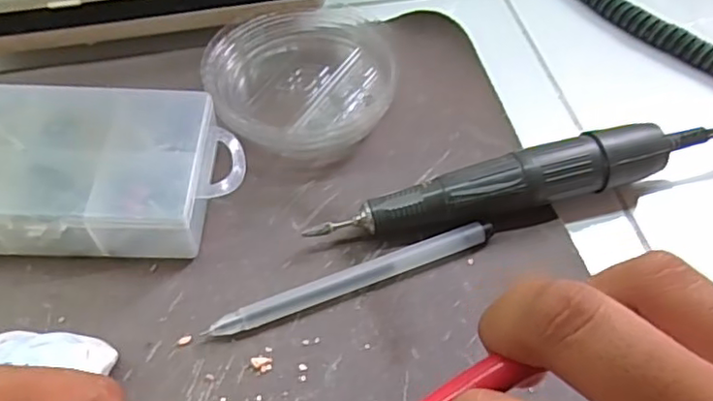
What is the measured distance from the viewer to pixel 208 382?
0.239m

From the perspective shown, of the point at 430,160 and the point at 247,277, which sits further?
the point at 430,160

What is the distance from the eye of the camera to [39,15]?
0.306m

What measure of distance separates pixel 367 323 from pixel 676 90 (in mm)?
231

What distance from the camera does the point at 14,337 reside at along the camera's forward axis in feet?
0.778

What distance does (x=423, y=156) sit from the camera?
30.6cm

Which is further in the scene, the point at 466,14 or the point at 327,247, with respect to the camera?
the point at 466,14

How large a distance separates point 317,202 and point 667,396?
19.2cm

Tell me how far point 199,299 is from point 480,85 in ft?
0.598

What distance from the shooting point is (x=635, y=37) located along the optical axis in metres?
0.364

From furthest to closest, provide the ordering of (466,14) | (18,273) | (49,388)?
(466,14) → (18,273) → (49,388)

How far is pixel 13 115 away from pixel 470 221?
0.667ft

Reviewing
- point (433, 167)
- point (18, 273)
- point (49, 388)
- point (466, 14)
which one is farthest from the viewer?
point (466, 14)

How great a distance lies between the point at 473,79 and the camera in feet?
1.090

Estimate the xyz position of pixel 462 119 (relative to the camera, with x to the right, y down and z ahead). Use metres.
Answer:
(0.055, -0.042, 0.320)

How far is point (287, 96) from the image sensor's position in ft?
1.029

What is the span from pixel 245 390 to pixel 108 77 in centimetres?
20.0

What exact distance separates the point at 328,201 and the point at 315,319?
0.059 meters

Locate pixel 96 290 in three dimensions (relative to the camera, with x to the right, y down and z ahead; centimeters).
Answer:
(-10.9, 3.8, 26.2)

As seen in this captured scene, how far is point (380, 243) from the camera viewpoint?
0.276 metres

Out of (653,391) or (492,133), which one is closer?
(653,391)

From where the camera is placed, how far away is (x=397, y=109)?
319mm

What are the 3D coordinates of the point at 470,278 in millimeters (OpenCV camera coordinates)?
(50, 34, 269)
